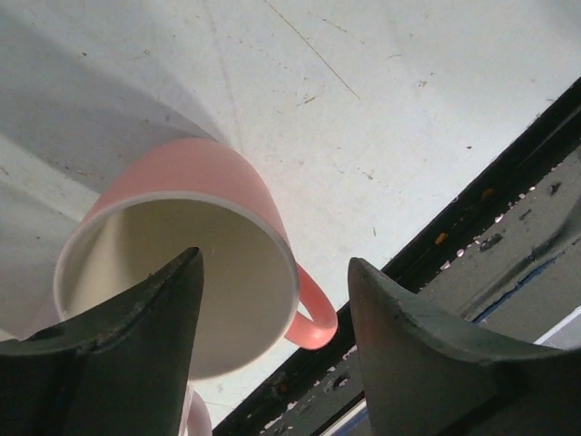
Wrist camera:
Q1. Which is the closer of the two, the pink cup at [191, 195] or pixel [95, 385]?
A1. That would be pixel [95, 385].

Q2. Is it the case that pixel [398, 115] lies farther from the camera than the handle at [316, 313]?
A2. yep

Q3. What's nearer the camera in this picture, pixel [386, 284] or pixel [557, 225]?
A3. Closer: pixel [386, 284]

